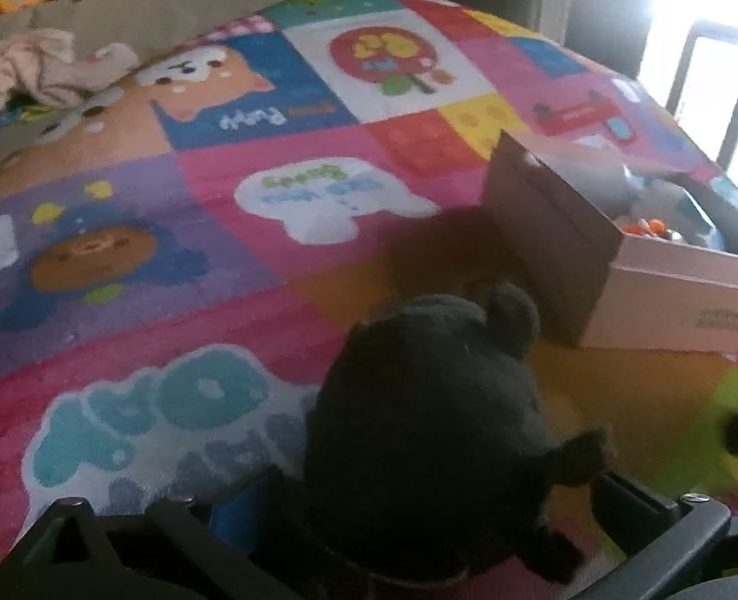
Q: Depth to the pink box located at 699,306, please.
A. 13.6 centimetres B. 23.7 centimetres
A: B.
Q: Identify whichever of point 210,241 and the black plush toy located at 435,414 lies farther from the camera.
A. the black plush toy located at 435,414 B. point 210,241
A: B.
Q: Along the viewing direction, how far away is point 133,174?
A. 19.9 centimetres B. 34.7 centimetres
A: B.
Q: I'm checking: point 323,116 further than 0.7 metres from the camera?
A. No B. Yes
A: A.
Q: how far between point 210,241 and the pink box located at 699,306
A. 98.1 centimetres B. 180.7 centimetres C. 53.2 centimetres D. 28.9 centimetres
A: D.
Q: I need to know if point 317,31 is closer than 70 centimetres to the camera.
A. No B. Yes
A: B.
